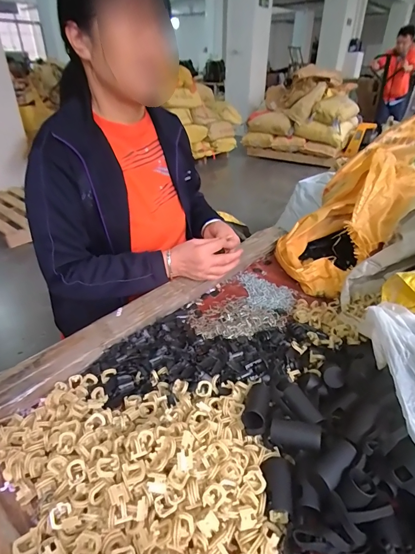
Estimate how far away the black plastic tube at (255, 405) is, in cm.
47.0
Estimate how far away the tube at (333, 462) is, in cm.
40.3
